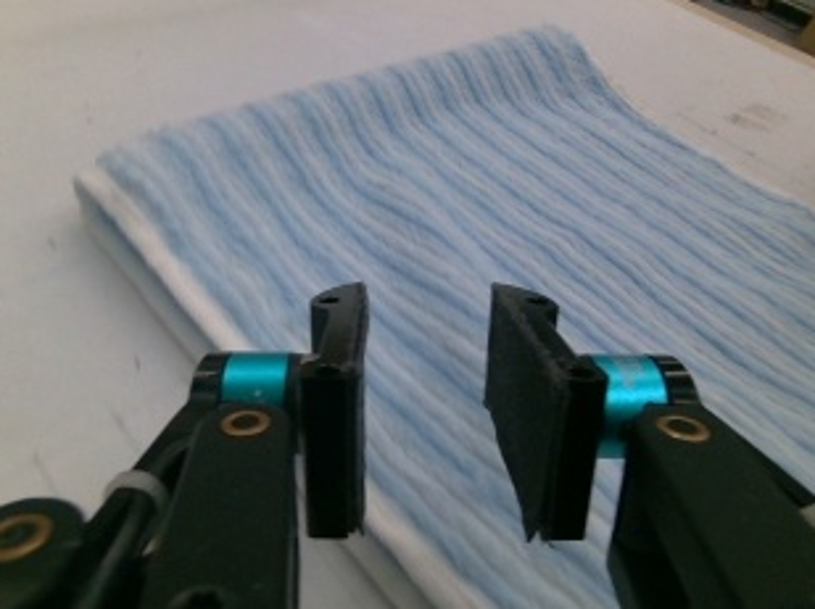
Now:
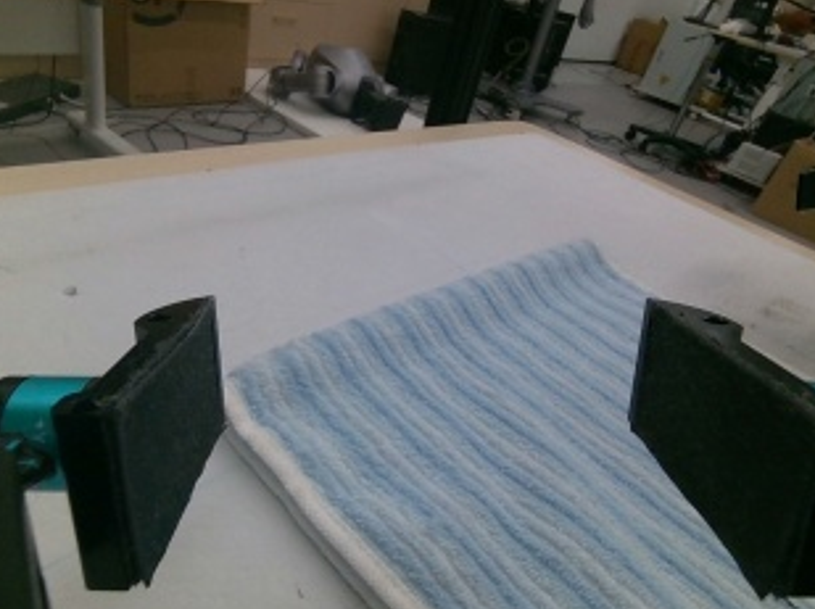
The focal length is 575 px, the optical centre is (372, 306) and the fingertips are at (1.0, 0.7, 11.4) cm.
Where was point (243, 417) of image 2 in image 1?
[109, 193]
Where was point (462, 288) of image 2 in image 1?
[379, 77]
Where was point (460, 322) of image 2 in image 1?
[369, 113]
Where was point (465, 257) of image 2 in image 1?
[397, 49]
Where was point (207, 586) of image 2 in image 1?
[42, 359]
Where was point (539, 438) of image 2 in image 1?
[427, 223]
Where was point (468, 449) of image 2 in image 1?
[349, 241]
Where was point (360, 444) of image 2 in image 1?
[235, 225]
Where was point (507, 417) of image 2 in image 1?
[397, 206]
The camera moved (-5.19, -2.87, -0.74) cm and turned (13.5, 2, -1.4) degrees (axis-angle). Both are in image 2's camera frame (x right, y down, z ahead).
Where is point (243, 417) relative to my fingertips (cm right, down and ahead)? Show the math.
Same point in image 1: (109, 193)
Lens distortion: small
With the camera's turn undone = (109, 193) rotated by (-13.5, -2, 1.4) degrees = (91, 323)
Shift in x = 91 - 243 = -152 px
Pixels from centre = 91 - 372 = -281 px
Depth = (focal length * move right - pixels from centre * move ahead) / shift = (575 * (-5.19) - (-281) * (-0.74)) / (-152) = (-2984.25 - 207.94) / (-152) = -3192.19 / (-152) = 21.0 cm
Right of the camera = (x - centre x) * depth / focal length = (243 - 372) * 21.0 / 575 = -4.7 cm
Down from the camera = (y - centre y) * depth / focal length = (417 - 306) * 21.0 / 575 = 4.1 cm
Offset = (right, down, depth) - fingertips = (-4.7, 4.1, 21.0) - (1.0, 0.7, 11.4) = (-5.7, 3.4, 9.6) cm
Between the fingers? no
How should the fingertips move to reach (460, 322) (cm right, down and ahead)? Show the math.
Same point in image 1: (369, 113)
Lens distortion: small
With the camera's turn undone = (369, 113) rotated by (-13.5, -2, 1.4) degrees = (352, 255)
Shift in x = 352 - 460 = -108 px
Pixels from centre = 352 - 372 = -20 px
Depth = (focal length * move right - pixels from centre * move ahead) / shift = (575 * (-5.19) - (-20) * (-0.74)) / (-108) = (-2984.25 - 14.8) / (-108) = -2999.05 / (-108) = 27.8 cm
Right of the camera = (x - centre x) * depth / focal length = (460 - 372) * 27.8 / 575 = 4.3 cm
Down from the camera = (y - centre y) * depth / focal length = (322 - 306) * 27.8 / 575 = 0.8 cm
Offset = (right, down, depth) - fingertips = (4.3, 0.8, 27.8) - (1.0, 0.7, 11.4) = (3.3, 0.1, 16.4) cm
Between the fingers? no
